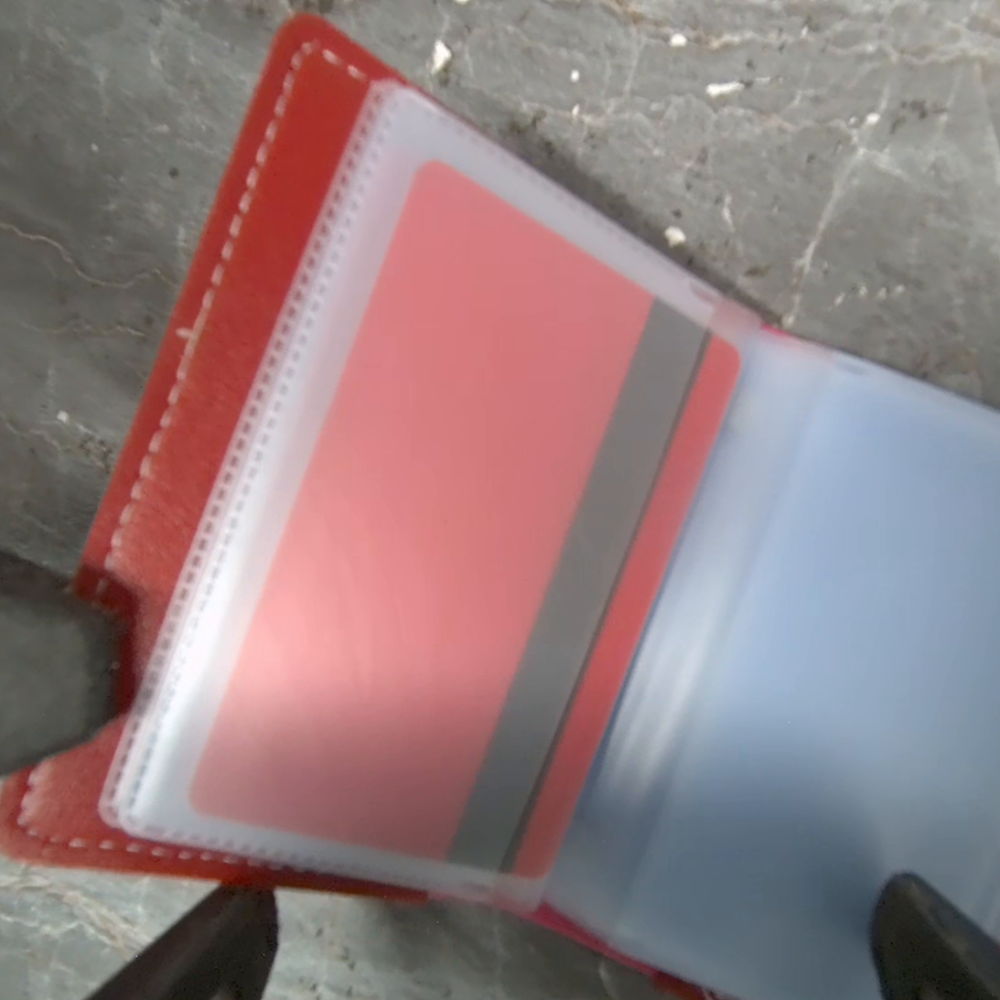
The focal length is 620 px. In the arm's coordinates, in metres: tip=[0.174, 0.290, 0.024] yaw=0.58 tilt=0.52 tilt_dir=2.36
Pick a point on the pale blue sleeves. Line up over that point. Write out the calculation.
Pale blue sleeves: pixel (879, 619)
Spot straight below the gripper: (576, 884)
Gap right in the image ≈ 0.047 m
Gap up in the image ≈ 0.039 m
Image right, in the arm's axes = (cos(yaw), sin(yaw)) = (cos(0.58), sin(0.58)) = (0.836, 0.548)
Image up, in the arm's axes = (-sin(yaw), cos(yaw)) = (-0.548, 0.836)
Move = gap right × image right + gap up × image up = 0.047 × (0.836, 0.548) + 0.039 × (-0.548, 0.836) = (0.018, 0.058) m
Goal = tip + move = (0.174, 0.290) + (0.018, 0.058) = (0.192, 0.348) m
Length of the move = √(0.018² + 0.058²) = 0.061 m
Lined up before the move (within 0.02 m)? 0.061 ≥ 0.02, so no
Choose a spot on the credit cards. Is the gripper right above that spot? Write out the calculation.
Credit cards: pixel (463, 514)
Spot straight below the gripper: (576, 884)
Gap right in the image ≈ -0.013 m
Gap up in the image ≈ 0.054 m
Image right, in the arm's axes = (cos(yaw), sin(yaw)) = (cos(0.58), sin(0.58)) = (0.836, 0.548)
Image up, in the arm's axes = (-sin(yaw), cos(yaw)) = (-0.548, 0.836)
Move = gap right × image right + gap up × image up = -0.013 × (0.836, 0.548) + 0.054 × (-0.548, 0.836) = (-0.040, 0.038) m
Goal = tip + move = (0.174, 0.290) + (-0.040, 0.038) = (0.134, 0.328) m
Length of the move = √((-0.040)² + 0.038²) = 0.055 m
Lined up (within 0.02 m)? 0.055 ≥ 0.02, so no
